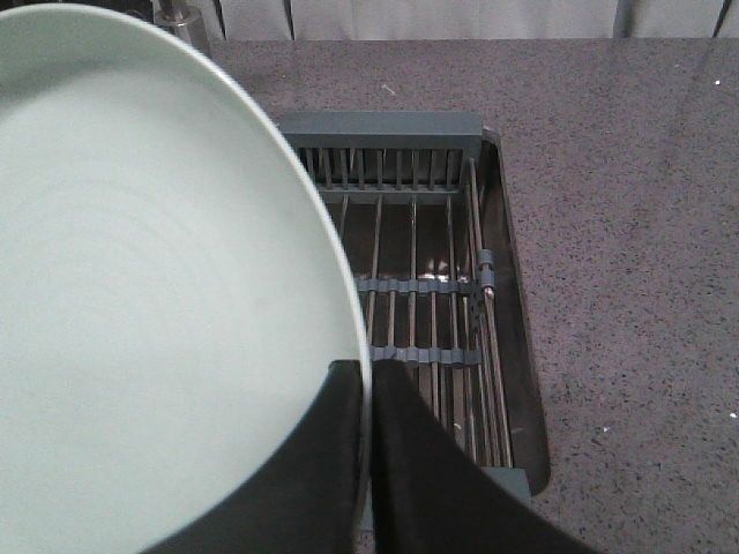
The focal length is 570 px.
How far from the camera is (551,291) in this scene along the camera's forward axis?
388mm

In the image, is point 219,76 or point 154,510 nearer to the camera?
point 219,76

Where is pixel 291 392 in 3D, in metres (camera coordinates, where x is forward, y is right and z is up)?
(0.141, -0.019, -0.033)

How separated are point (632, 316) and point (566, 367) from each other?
0.203ft

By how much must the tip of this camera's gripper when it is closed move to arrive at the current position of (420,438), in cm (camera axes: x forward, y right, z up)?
(-3.4, 0.8, 0.3)

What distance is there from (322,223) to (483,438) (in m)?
0.30

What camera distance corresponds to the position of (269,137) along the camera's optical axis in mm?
133

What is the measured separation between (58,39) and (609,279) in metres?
0.35

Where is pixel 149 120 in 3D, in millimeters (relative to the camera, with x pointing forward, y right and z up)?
(149, -57, 36)

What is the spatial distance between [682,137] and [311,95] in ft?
1.12

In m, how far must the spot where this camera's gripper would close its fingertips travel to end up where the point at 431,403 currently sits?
0.31

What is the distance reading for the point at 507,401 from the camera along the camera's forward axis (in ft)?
1.20

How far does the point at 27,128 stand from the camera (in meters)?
0.16

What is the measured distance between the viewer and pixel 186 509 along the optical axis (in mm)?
146

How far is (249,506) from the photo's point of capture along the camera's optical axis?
67 millimetres

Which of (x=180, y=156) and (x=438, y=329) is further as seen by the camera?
(x=438, y=329)

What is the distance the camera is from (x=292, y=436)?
86 millimetres

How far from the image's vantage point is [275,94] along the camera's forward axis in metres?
0.58

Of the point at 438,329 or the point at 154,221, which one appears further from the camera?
the point at 438,329

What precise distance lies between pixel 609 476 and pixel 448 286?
19.6 centimetres

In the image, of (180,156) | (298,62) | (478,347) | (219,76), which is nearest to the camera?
(219,76)

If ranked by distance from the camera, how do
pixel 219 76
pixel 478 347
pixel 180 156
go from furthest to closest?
1. pixel 478 347
2. pixel 180 156
3. pixel 219 76

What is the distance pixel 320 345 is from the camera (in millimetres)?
140

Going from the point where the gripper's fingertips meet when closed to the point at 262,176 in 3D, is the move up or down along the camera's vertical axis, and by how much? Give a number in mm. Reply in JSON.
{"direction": "up", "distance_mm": 51}

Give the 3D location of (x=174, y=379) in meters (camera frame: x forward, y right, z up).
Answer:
(0.151, -0.051, -0.031)

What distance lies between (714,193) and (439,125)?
0.23 meters

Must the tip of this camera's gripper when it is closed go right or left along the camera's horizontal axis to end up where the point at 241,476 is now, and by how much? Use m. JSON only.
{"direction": "left", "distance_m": 0.031}
